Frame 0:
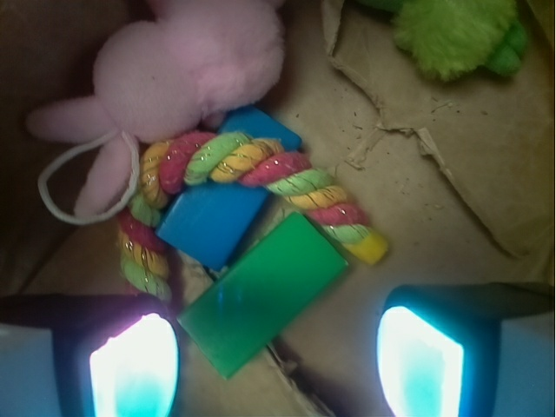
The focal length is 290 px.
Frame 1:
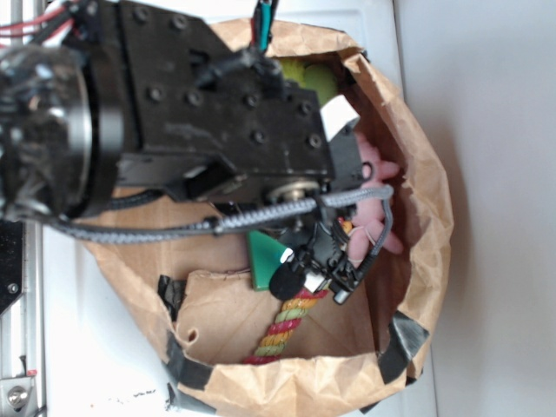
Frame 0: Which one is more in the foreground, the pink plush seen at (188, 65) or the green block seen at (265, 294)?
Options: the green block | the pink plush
the pink plush
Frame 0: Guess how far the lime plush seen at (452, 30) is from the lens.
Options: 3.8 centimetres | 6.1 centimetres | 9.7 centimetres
9.7 centimetres
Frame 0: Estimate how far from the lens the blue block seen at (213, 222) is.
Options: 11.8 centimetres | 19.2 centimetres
11.8 centimetres
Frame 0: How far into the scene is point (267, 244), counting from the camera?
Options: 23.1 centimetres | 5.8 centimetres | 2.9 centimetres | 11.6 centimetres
11.6 centimetres
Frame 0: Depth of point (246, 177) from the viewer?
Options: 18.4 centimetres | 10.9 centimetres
10.9 centimetres
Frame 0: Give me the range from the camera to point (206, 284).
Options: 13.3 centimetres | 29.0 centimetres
13.3 centimetres
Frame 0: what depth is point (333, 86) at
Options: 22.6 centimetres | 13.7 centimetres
13.7 centimetres
